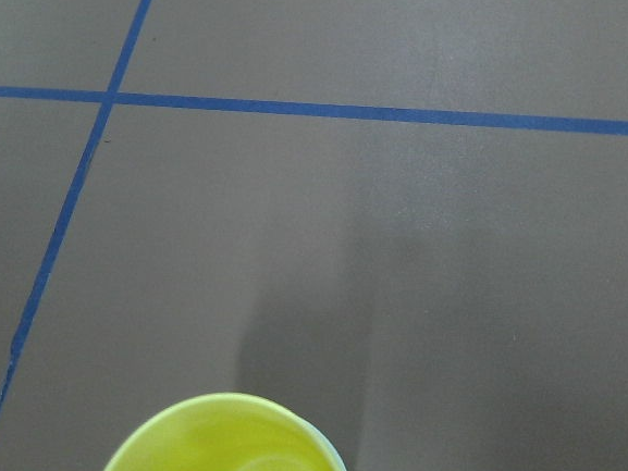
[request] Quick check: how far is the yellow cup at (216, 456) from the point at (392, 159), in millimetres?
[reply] 213
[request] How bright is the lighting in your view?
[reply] Fairly dim, with soft shadows.
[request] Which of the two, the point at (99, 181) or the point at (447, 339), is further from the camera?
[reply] point at (99, 181)
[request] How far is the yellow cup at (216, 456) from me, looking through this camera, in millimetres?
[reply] 205
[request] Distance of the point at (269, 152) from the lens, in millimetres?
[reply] 351
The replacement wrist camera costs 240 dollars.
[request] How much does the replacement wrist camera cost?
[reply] It costs 240 dollars.
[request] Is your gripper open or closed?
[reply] Can't tell, no gripper visible.
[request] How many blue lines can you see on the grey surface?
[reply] There are two blue lines.
